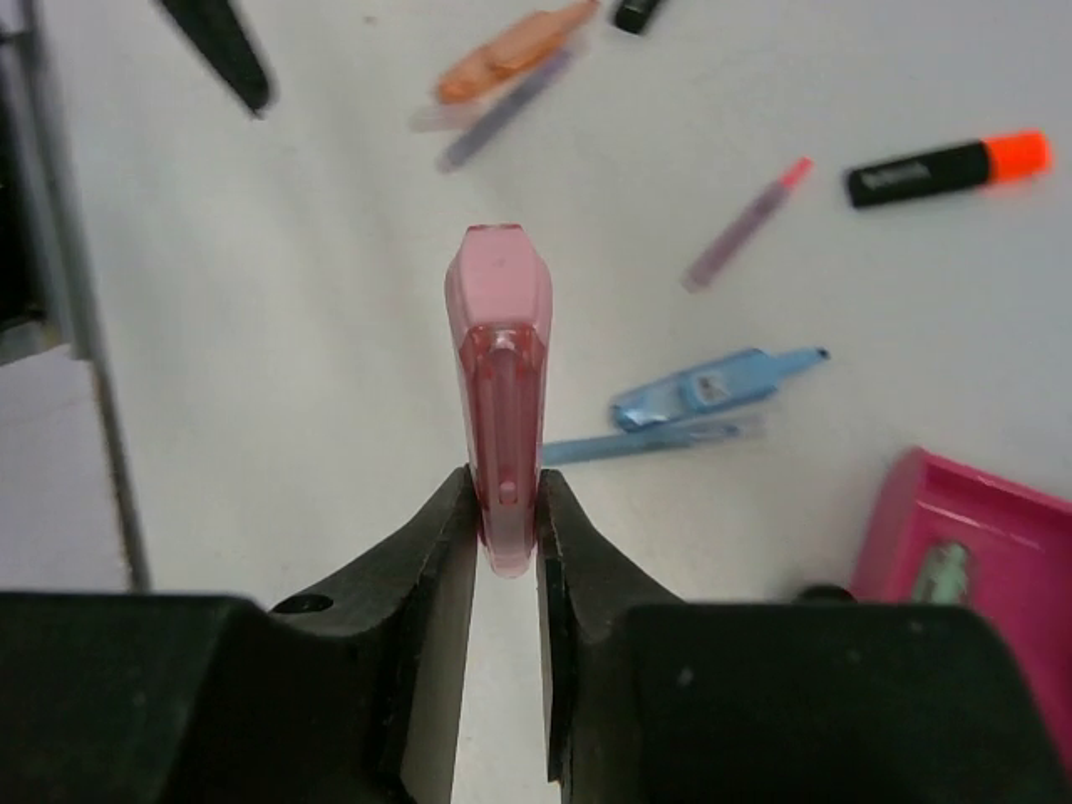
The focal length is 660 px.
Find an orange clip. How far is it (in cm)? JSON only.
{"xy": [511, 51], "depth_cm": 39.4}
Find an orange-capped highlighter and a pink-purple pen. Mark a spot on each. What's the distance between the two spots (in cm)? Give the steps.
Orange-capped highlighter: at (947, 168), depth: about 35.6 cm
Pink-purple pen: at (746, 223), depth: about 36.7 cm
Difference in the image plane: about 11.2 cm
Depth difference = 36.7 - 35.6 = 1.1 cm
Distance = sqrt(difference in the image plane^2 + depth difference^2) = sqrt(11.2^2 + 1.1^2) = 11.3 cm
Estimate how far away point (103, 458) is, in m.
0.360
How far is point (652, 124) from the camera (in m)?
0.390
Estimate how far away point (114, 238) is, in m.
0.394
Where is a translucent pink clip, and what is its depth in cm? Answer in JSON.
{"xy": [499, 344], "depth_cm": 8.6}
